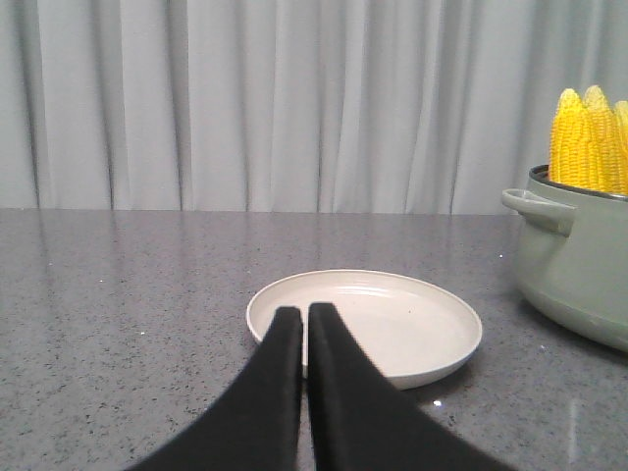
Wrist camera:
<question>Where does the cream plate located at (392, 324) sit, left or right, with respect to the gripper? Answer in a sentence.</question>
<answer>With the gripper as reference, the cream plate located at (392, 324) sits to the right.</answer>
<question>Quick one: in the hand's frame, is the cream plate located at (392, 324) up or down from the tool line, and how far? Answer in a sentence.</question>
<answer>For the arm to point straight at the cream plate located at (392, 324), its up/down shift in the end effector's frame is 7.1 in down.</answer>
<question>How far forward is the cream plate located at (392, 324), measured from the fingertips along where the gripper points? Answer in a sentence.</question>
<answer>The forward distance from the fingertips along the approach axis to the cream plate located at (392, 324) is 10.4 in.</answer>
